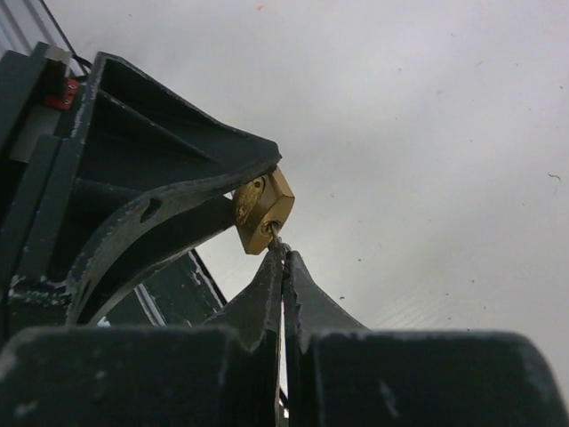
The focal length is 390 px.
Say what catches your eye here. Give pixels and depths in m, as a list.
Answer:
- padlock (260,212): 0.163 m

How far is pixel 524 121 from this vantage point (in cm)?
33.9

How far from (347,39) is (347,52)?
0.53 inches

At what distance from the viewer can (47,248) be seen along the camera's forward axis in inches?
3.04

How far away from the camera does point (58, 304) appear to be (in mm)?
75

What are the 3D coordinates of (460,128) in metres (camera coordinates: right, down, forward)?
(0.162, -0.078, 0.351)

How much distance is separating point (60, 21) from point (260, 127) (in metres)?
0.302

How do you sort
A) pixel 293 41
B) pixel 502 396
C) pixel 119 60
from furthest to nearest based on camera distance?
pixel 293 41
pixel 119 60
pixel 502 396

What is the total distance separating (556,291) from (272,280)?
1.028 ft

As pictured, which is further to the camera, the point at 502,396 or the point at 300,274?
the point at 300,274

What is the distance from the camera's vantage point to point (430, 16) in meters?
0.371

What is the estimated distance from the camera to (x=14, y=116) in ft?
0.326

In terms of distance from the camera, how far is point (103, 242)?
8.9 cm

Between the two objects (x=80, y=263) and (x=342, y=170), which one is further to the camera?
(x=342, y=170)

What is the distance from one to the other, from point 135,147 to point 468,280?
302mm

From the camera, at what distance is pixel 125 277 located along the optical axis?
0.142 m

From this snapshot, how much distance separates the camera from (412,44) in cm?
37.1

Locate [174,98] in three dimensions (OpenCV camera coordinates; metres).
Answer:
(-0.043, -0.045, 0.150)
